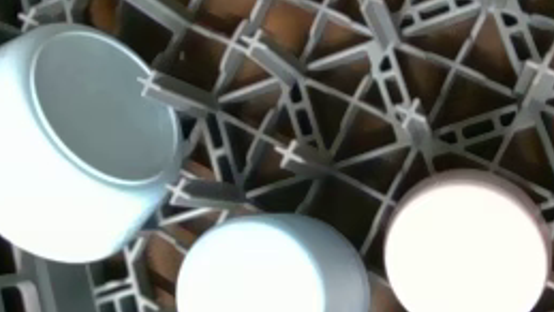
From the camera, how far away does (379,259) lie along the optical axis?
0.355 metres

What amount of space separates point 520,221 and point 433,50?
0.441 ft

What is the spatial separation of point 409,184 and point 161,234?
0.138 m

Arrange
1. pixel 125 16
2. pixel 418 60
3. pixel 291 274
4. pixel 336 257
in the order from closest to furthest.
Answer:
pixel 291 274 → pixel 336 257 → pixel 418 60 → pixel 125 16

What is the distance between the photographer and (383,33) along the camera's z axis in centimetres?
33.2

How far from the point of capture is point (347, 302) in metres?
0.282

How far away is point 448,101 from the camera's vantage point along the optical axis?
0.356 meters

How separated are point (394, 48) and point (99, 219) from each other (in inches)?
6.75

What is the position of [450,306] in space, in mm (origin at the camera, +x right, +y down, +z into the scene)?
(62, 54, 257)

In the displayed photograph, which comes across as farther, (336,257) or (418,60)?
(418,60)

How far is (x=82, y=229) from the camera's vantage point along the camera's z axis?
29.6 centimetres

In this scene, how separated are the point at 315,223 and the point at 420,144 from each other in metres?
0.082

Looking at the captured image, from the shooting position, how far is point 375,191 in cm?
35.8

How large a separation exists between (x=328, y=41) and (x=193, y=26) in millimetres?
77

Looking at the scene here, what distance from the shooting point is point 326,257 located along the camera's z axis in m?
0.272

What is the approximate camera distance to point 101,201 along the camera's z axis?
11.52 inches

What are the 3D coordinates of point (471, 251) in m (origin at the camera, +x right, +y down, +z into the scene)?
(0.070, 0.034, 0.255)

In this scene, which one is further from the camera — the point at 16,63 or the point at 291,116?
the point at 291,116

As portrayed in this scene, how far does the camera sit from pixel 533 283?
0.250m

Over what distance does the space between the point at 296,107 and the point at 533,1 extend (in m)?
0.130

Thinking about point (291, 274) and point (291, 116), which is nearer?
point (291, 274)

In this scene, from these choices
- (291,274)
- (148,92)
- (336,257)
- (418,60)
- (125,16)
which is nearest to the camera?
(291,274)

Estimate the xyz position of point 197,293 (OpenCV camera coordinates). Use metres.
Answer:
(-0.029, 0.050, 0.256)
